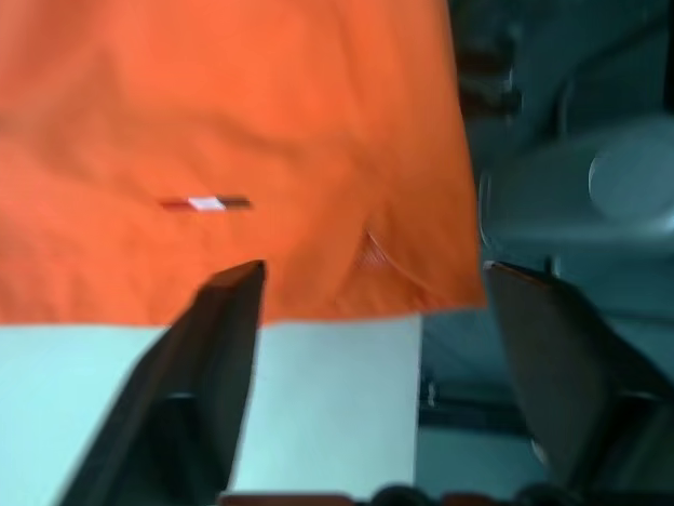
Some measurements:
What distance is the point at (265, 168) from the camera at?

About 16.6 cm.

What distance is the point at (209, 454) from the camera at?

About 6.8 cm.

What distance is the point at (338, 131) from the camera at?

About 16.3 cm.

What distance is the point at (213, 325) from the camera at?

About 7.2 cm.

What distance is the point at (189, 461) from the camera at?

About 6.5 cm.

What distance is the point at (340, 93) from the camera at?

About 16.2 cm.

